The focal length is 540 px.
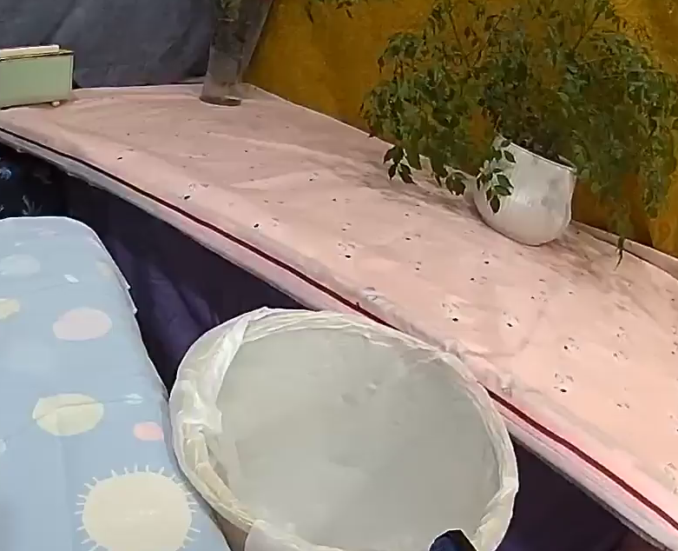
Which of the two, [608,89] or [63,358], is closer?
[63,358]

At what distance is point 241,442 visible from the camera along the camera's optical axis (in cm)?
47.1

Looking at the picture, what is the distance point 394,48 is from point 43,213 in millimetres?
656

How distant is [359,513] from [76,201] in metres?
0.75

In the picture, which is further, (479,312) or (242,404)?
(479,312)

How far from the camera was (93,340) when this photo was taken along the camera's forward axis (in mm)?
385

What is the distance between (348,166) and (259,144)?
156 mm

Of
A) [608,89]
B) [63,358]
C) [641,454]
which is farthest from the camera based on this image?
[608,89]

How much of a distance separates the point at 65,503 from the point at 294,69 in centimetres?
122.5

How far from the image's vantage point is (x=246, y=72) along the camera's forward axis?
136.1cm

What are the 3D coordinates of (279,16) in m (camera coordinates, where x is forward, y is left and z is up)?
(1.229, 0.111, 0.650)

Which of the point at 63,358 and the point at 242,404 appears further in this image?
the point at 242,404

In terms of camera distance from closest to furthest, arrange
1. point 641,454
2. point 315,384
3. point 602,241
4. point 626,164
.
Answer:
point 641,454
point 315,384
point 626,164
point 602,241

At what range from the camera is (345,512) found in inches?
18.96

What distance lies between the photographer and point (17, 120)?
79.9 cm

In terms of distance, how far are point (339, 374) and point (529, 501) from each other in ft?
0.99

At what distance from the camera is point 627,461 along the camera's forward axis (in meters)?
0.38

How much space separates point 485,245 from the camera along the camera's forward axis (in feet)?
2.38

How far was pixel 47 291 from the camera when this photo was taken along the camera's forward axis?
1.409 ft

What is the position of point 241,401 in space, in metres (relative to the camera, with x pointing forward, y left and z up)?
(0.451, 0.083, -0.108)

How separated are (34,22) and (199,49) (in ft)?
1.50

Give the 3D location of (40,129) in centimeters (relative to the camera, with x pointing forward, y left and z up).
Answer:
(75.3, 45.7, 25.8)

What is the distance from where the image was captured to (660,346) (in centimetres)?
63.3
